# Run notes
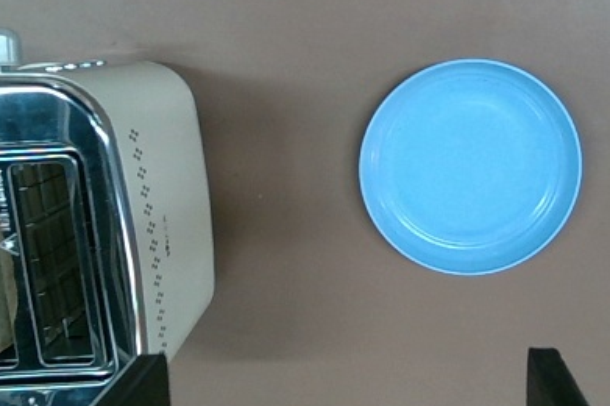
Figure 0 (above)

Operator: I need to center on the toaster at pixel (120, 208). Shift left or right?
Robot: left
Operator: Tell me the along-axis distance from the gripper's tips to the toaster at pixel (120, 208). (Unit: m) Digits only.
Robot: 0.224
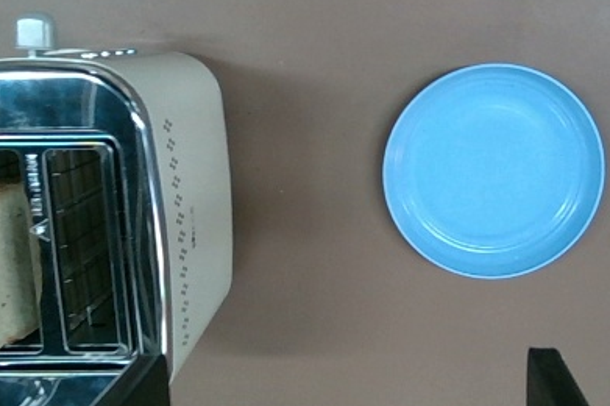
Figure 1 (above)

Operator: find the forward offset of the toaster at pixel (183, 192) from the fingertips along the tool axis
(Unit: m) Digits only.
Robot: 0.266
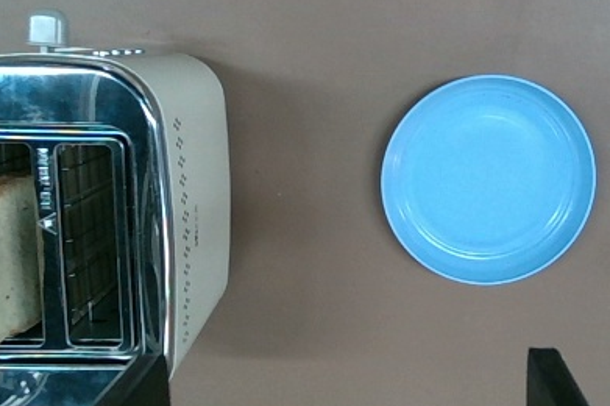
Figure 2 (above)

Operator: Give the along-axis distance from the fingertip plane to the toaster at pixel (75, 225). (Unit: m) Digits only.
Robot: 0.242
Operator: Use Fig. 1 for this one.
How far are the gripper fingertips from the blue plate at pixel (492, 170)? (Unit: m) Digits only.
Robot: 0.408
